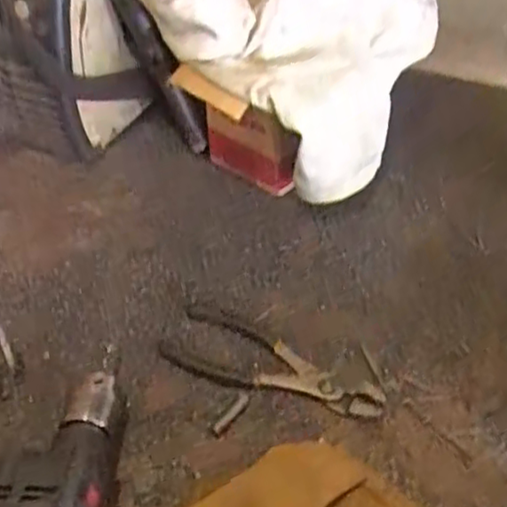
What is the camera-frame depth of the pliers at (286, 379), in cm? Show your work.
Edge pixels: (162, 340), (385, 405)
True span across the line of sight ≈ 20.4 cm
Span in pixels = √((385 − 162)² + (405 − 340)²) = 232 px
Focal length ≈ 680 px
Depth = focal length × true span ÷ span in pixels = 680 × 20.4 ÷ 232 = 59.8 cm
